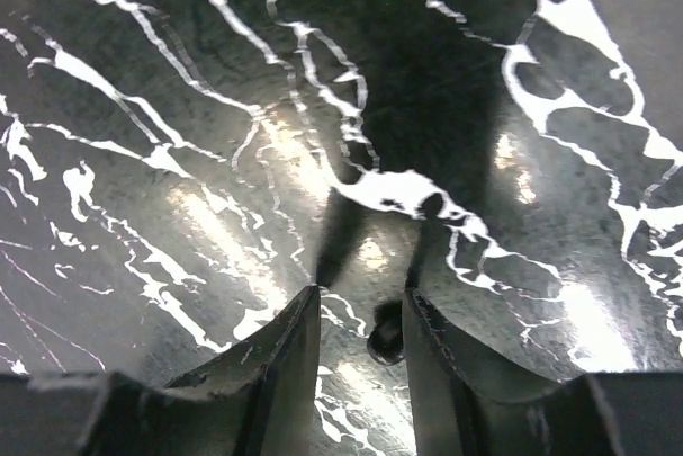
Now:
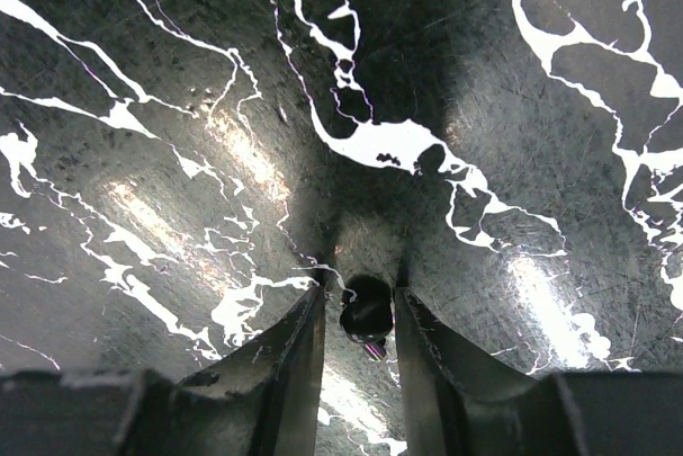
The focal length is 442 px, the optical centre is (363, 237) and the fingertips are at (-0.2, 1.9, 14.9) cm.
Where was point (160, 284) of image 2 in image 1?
[190, 301]
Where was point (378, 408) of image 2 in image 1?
[387, 430]
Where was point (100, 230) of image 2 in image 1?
[141, 251]
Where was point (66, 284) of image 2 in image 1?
[112, 295]
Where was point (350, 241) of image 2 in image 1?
[357, 275]
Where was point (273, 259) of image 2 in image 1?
[289, 286]
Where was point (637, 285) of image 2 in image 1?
[643, 335]
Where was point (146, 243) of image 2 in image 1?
[180, 265]
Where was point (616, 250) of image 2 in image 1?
[618, 300]
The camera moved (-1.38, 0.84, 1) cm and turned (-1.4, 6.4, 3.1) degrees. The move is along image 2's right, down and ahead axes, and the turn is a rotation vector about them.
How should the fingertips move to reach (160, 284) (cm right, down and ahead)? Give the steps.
Same point in image 1: (190, 301)
Lens distortion: small
With the camera's turn undone = (190, 301) rotated by (1.4, -6.4, -3.1) degrees = (135, 304)
Parallax in x = 135 − 160 = -25 px
Pixels from centre = 135 − 363 = -228 px
Depth = (focal length × move right − pixels from centre × move ahead) / parallax = (442 × (-1.38) − (-228) × 1) / (-25) = (-609.96 − (-228)) / (-25) = -381.96 / (-25) = 15.3 cm
Right of the camera = (x − centre x) × depth / focal length = (160 − 363) × 15.3 / 442 = -7.0 cm
Down from the camera = (y − centre y) × depth / focal length = (284 − 237) × 15.3 / 442 = 1.6 cm
Offset = (right, down, depth) − fingertips = (-7.0, 1.6, 15.3) − (-0.2, 1.9, 14.9) = (-6.8, -0.3, 0.4) cm
Between the fingers? no
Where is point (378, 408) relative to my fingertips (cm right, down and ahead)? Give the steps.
Same point in image 1: (387, 430)
Lens distortion: small
With the camera's turn undone = (387, 430) rotated by (1.4, -6.4, -3.1) degrees = (348, 417)
Parallax in x = 348 − 378 = -30 px
Pixels from centre = 348 − 363 = -15 px
Depth = (focal length × move right − pixels from centre × move ahead) / parallax = (442 × (-1.38) − (-15) × 1) / (-30) = (-609.96 − (-15)) / (-30) = -594.96 / (-30) = 19.8 cm
Right of the camera = (x − centre x) × depth / focal length = (378 − 363) × 19.8 / 442 = 0.7 cm
Down from the camera = (y − centre y) × depth / focal length = (408 − 237) × 19.8 / 442 = 7.7 cm
Offset = (right, down, depth) − fingertips = (0.7, 7.7, 19.8) − (-0.2, 1.9, 14.9) = (0.9, 5.8, 4.9) cm
Between the fingers? no
